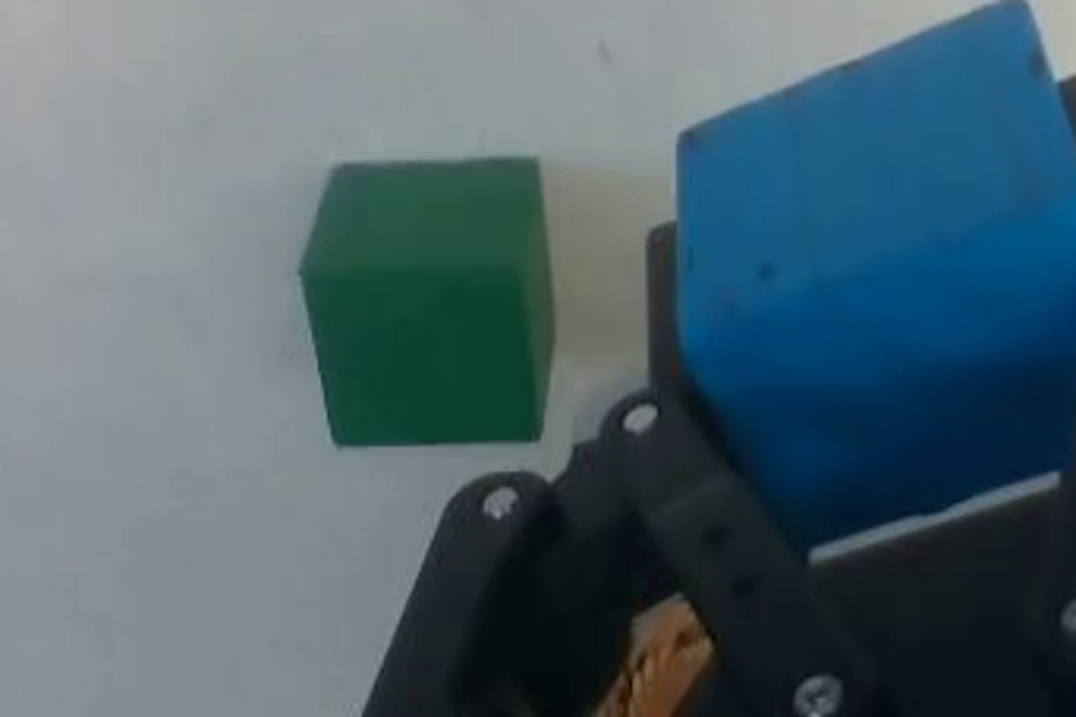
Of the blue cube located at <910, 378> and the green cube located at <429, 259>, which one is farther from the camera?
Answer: the green cube
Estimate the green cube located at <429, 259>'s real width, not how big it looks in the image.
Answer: 5.7 cm
